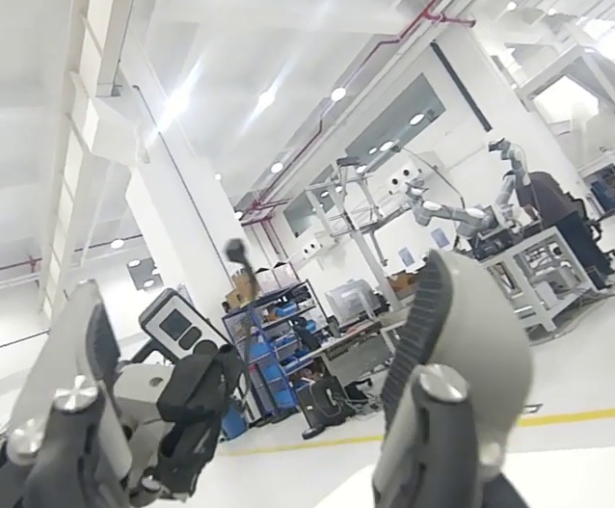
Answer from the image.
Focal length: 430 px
1. Please compute the straight-line distance between point column 527, row 437 and point column 306, row 478. Report lengths in m. Digits only.
1.56
2. Point column 527, row 437 vs point column 576, row 125: is the first one farther from the camera?
No.
3. Please tell me the depth of point column 586, row 363 as seen from the camera. Report lengths in m. Digits only.
2.88
4. What's the range from the camera to point column 132, row 282? Report lengths in m. Digits only.
6.63
5. Which is at less depth: point column 21, row 101 or point column 371, row 72?
point column 21, row 101
6. Point column 586, row 363 from point column 371, row 72, distance? Report lengths in m. Digits only.
4.75
7. Is the camera more than 6 metres away from point column 306, row 478?
No.
